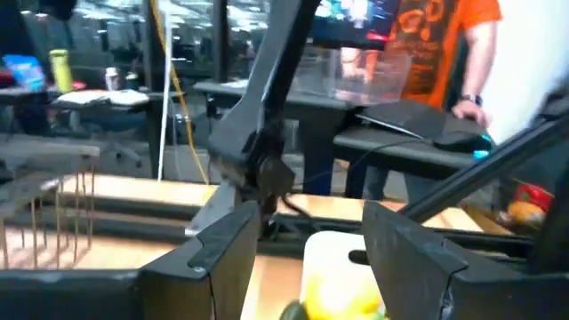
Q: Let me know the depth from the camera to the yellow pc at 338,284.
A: 25.3 centimetres
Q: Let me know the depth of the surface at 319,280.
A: 26.3 centimetres
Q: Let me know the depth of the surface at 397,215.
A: 8.8 centimetres
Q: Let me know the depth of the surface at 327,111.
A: 68.7 centimetres
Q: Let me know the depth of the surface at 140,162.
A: 248.9 centimetres
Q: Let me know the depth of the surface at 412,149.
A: 61.1 centimetres
